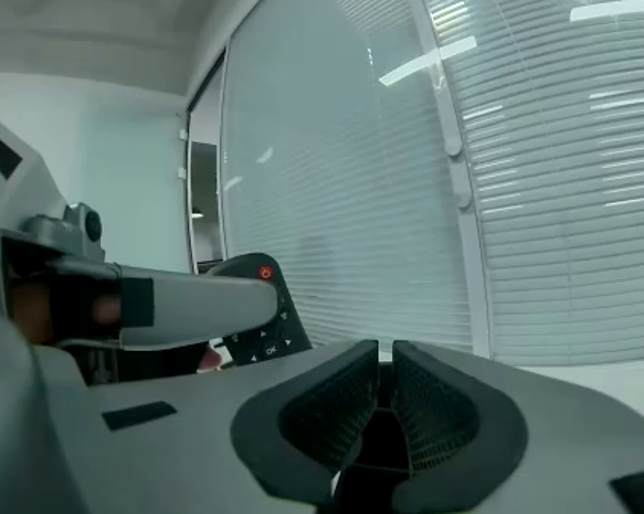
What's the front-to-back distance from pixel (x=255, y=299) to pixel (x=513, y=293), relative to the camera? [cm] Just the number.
20.8
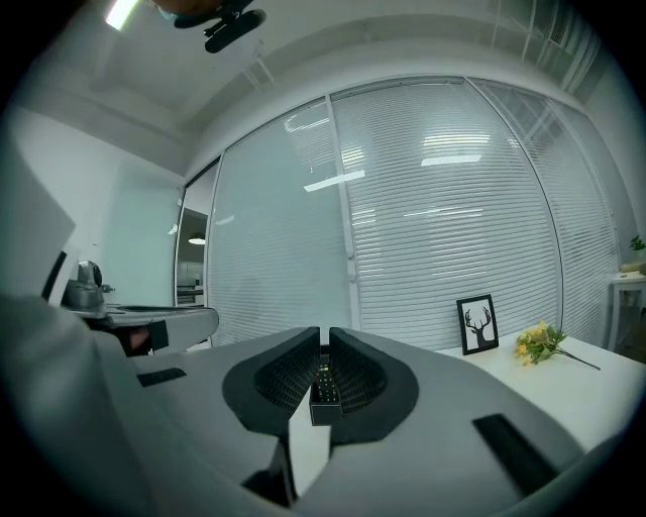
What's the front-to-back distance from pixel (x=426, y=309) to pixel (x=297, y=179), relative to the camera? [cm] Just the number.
30.0
